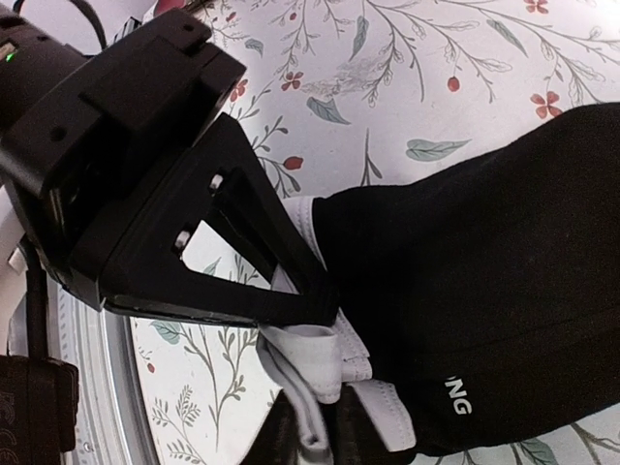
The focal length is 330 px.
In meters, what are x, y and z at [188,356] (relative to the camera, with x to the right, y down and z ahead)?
(-0.069, 0.071, 0.168)

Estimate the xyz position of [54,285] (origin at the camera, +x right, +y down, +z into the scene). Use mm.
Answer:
(-304, 65, 305)

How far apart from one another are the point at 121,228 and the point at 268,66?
16.1 cm

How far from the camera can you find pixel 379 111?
5.56 inches

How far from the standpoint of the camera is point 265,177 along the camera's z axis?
107 millimetres

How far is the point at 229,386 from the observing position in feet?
0.488

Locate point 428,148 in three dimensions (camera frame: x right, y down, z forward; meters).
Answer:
(0.048, -0.033, 0.126)

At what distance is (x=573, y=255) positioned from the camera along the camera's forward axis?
3.24 inches

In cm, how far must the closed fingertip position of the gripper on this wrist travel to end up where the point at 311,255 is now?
5.0

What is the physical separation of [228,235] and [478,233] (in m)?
0.092

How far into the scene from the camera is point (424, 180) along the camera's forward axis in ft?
0.401

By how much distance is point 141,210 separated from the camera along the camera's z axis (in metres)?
0.071

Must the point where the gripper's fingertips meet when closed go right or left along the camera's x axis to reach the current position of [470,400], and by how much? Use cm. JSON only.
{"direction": "right", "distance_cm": 5.1}

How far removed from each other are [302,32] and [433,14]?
0.272 feet

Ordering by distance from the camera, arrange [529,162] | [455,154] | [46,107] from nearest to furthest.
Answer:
[46,107]
[529,162]
[455,154]

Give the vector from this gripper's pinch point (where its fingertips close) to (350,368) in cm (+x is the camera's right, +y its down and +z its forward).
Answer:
(1.1, -0.9, 0.2)

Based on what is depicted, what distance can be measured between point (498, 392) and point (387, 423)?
3.8cm

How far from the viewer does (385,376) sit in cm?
10.9

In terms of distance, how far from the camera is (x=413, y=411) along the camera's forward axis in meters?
0.099

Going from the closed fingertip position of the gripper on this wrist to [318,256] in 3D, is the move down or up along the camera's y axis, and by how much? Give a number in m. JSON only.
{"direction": "up", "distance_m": 0.043}

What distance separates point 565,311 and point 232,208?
0.117 metres

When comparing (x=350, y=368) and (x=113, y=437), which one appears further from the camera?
(x=113, y=437)

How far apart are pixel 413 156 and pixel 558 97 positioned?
0.069m

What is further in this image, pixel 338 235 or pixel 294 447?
pixel 338 235

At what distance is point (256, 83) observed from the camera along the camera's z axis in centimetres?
19.1

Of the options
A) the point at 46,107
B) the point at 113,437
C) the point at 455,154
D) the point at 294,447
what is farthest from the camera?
the point at 113,437
